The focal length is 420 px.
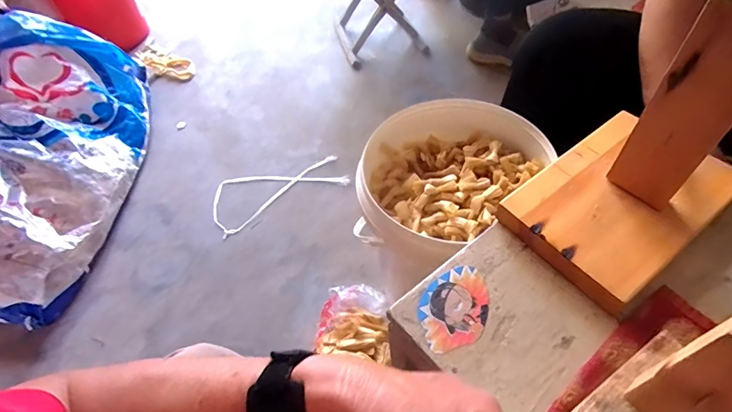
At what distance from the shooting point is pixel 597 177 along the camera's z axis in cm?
42.7

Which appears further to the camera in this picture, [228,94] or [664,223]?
[228,94]

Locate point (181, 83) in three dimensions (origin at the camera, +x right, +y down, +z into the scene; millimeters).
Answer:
(-635, -422, 1444)

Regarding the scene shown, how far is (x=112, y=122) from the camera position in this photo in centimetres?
114.3

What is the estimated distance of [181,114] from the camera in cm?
131.1

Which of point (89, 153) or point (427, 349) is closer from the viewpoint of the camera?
point (427, 349)

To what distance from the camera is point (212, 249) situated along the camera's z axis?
3.255ft

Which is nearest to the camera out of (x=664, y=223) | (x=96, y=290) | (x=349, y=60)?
(x=664, y=223)

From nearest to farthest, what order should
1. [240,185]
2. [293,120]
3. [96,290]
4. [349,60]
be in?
[96,290], [240,185], [293,120], [349,60]

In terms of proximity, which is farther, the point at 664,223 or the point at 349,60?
the point at 349,60

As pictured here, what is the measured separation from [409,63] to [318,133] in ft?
1.37

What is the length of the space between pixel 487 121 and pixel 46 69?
3.755 ft

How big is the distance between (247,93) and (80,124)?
1.530 ft

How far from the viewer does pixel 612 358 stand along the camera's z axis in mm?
343

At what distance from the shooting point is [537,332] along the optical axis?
36.8 cm

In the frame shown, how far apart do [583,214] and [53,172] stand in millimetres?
1111

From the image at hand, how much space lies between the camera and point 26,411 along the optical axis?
241 mm

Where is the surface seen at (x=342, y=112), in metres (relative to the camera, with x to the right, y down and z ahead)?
(-0.069, -0.277, 1.239)

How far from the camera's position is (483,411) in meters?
0.23

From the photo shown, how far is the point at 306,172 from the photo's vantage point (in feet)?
3.67

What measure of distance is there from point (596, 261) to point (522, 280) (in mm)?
66

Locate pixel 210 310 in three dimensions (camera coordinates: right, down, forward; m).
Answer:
(-0.326, 0.220, 0.888)

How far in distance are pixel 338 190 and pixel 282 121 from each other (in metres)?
0.32
